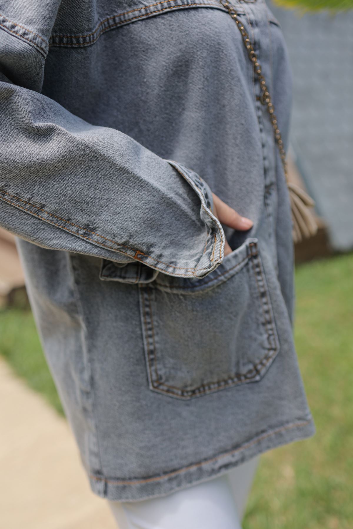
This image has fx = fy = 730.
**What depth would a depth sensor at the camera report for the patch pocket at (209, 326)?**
approx. 91.7 centimeters

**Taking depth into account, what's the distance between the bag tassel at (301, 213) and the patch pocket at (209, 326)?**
approx. 35.4 centimeters

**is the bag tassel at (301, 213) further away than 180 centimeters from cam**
no

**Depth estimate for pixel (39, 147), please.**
approx. 81.5 centimeters

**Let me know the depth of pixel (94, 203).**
approx. 84.3 centimeters

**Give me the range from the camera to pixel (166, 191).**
approx. 86.2 centimeters

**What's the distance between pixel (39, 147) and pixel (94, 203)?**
approx. 8.9 centimeters

